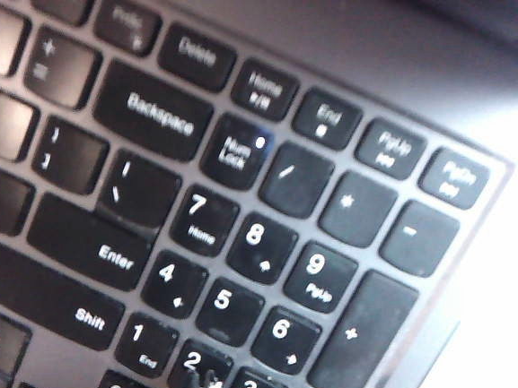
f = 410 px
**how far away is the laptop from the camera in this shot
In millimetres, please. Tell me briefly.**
Looks like 95 mm.

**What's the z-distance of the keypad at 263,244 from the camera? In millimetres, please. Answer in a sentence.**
Its depth is about 97 mm.

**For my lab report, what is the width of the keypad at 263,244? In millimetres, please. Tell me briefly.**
Just about 13 mm.

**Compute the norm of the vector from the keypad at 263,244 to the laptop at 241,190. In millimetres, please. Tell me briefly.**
Just about 14 mm.

